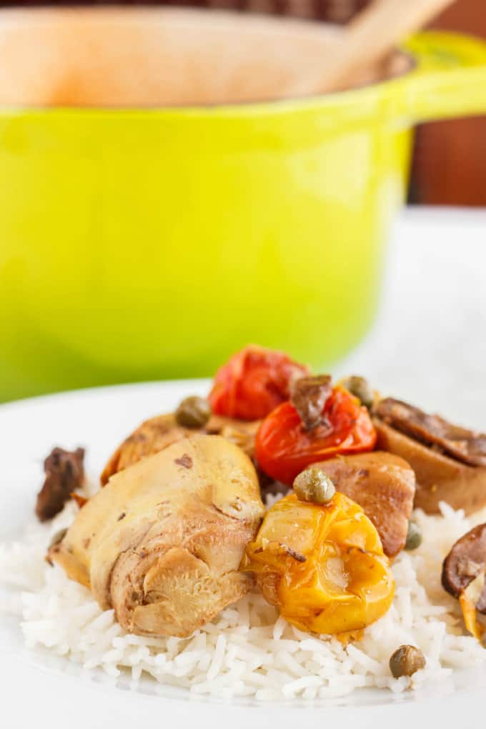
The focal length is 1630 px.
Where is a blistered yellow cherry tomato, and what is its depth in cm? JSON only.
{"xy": [321, 565], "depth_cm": 31.6}
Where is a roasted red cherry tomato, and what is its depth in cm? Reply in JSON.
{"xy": [314, 442], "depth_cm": 34.8}
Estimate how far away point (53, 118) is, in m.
0.41
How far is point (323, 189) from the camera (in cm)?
43.4
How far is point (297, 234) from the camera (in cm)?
43.5
